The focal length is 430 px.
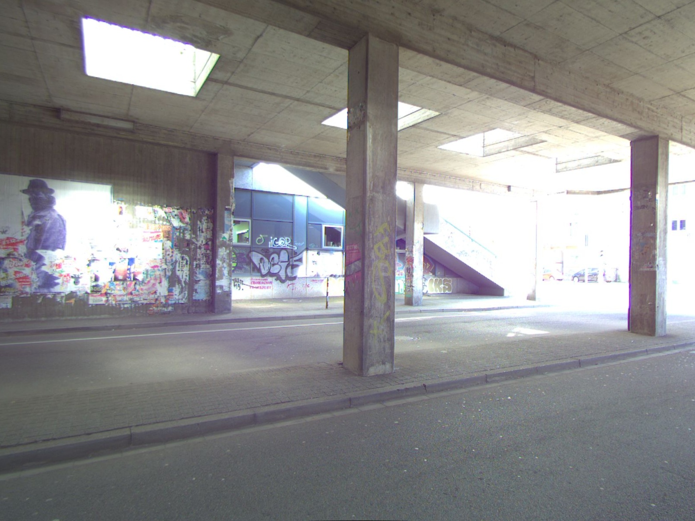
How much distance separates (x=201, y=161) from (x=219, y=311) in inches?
163

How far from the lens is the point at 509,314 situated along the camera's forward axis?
1280 centimetres

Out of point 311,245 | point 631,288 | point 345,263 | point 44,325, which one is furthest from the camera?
point 311,245

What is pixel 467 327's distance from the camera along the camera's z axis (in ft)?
32.6

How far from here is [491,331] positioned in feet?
29.9

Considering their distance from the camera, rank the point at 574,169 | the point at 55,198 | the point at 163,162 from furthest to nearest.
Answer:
the point at 574,169 > the point at 163,162 > the point at 55,198

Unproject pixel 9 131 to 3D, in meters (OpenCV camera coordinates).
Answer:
(-7.84, -2.89, 10.27)

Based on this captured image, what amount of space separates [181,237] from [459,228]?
1227 centimetres

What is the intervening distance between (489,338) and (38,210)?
10.7 metres

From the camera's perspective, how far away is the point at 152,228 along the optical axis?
38.5 feet

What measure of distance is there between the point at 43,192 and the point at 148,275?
3.01 meters

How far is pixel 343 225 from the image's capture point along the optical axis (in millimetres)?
5582

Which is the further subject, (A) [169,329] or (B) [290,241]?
(B) [290,241]

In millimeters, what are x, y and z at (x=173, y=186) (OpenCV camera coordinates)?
(-4775, -1960, 12003)

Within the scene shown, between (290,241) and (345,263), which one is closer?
(345,263)

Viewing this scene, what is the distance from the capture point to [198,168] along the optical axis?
40.5 feet

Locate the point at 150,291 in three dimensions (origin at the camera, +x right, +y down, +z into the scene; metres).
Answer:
(-5.30, 0.81, 11.75)

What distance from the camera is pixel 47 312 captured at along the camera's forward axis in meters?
10.7

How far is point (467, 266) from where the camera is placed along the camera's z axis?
20.2 m

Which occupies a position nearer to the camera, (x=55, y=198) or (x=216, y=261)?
(x=55, y=198)

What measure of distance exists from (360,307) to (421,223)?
39.5 ft

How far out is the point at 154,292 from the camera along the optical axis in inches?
464

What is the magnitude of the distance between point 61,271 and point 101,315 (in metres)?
1.38
